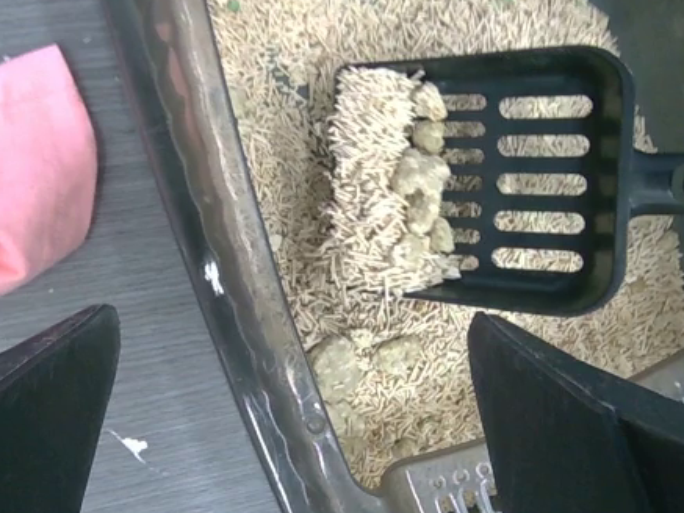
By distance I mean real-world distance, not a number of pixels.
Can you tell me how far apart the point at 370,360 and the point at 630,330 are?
14.6 cm

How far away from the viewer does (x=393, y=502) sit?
0.229m

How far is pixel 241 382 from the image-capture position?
0.223 metres

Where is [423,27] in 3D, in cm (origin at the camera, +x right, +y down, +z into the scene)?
(4.0, -11.3, 30.3)

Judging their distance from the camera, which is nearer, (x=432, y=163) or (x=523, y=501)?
(x=523, y=501)

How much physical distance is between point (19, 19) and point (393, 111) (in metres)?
0.175

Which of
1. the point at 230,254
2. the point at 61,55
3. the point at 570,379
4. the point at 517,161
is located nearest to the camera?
the point at 570,379

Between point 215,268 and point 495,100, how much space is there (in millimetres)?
129

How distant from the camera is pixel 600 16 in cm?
32.6

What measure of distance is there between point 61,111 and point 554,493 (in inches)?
9.92

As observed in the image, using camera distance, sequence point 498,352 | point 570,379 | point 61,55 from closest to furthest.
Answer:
point 570,379 → point 498,352 → point 61,55

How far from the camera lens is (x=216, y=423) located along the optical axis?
0.959 feet

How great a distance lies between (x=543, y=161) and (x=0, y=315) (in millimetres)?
242

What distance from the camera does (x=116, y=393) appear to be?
281mm

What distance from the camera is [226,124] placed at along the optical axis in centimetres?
20.1

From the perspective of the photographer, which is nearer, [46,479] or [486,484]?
[46,479]

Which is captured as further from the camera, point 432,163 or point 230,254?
point 432,163

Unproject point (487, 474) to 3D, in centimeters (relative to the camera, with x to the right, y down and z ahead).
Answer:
(5.8, 8.7, 24.8)

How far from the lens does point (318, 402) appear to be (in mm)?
218

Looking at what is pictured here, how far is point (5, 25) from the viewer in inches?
10.43

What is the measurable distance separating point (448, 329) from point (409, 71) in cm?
11.8

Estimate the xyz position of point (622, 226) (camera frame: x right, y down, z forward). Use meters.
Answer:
(0.100, -0.011, 0.226)

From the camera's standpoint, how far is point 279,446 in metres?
0.225
